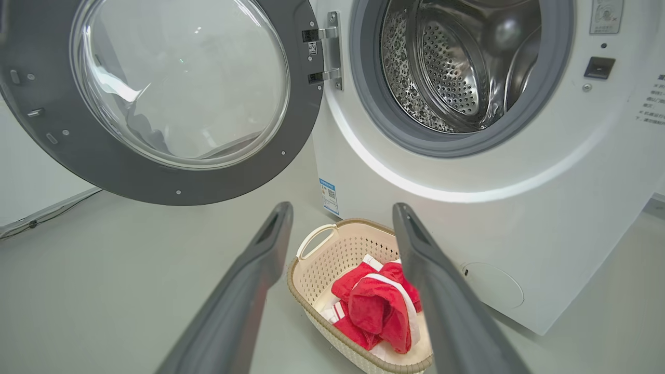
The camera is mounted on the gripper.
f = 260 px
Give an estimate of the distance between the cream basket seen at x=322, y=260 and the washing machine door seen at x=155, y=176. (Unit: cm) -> 33.5 centimeters
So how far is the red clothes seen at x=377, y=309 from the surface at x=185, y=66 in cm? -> 45.4 centimeters
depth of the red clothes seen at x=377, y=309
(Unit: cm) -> 40.4 centimeters
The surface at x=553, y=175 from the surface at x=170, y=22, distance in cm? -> 51.4 centimeters
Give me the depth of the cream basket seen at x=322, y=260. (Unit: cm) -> 52.8 centimeters
